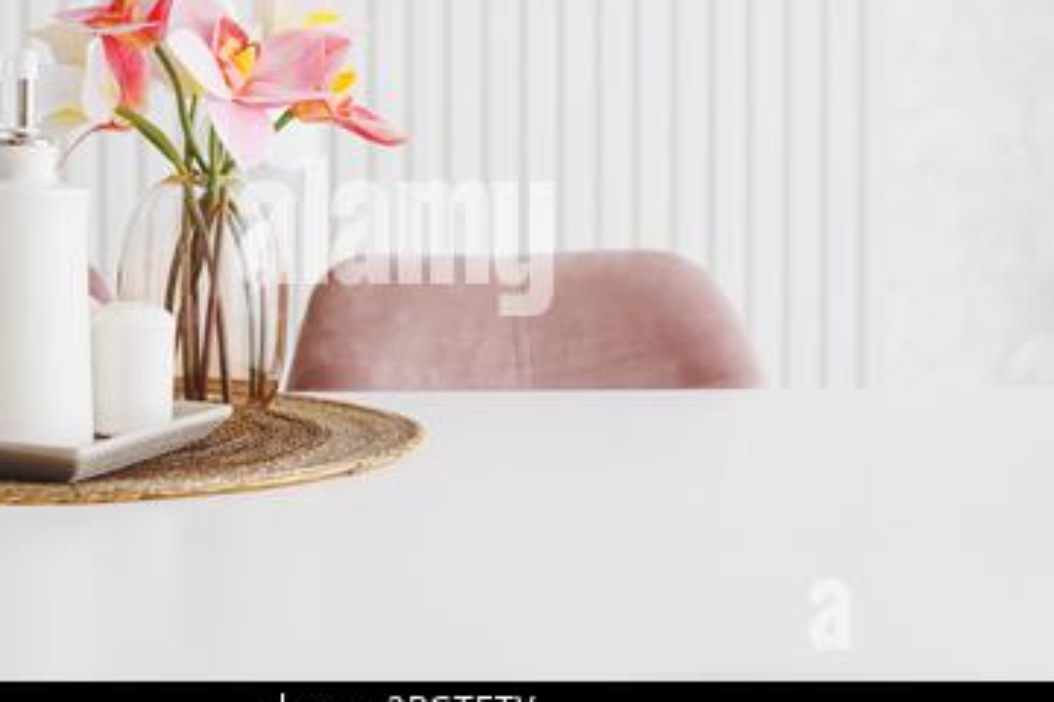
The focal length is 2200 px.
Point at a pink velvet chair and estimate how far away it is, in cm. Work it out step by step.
Position in the image: (543, 346)
Edges: (297, 346), (742, 329)
Span in the image = √((742 − 297)² + (346 − 329)²) = 445 px
Real span ≈ 40.9 cm
Distance = focal length × real span ÷ span in the image = 2200 × 40.9 ÷ 445 = 202.2 cm
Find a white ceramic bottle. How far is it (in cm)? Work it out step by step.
Position in the image: (24, 299)
Edges: (24, 62), (30, 443)
Span in the image = √((30 − 24)² + (443 − 62)²) = 381 px
Real span ≈ 20.5 cm
Distance = focal length × real span ÷ span in the image = 2200 × 20.5 ÷ 381 = 118.4 cm
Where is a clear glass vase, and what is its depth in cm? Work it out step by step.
Position in the image: (212, 288)
Edges: (171, 176), (256, 405)
Span in the image = √((256 − 171)² + (405 − 176)²) = 244 px
Real span ≈ 16.1 cm
Distance = focal length × real span ÷ span in the image = 2200 × 16.1 ÷ 244 = 145.2 cm
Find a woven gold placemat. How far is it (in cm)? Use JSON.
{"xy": [159, 478], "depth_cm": 120.0}
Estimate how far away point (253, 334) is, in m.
1.46
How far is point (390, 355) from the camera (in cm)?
202.0
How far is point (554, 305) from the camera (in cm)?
203.4
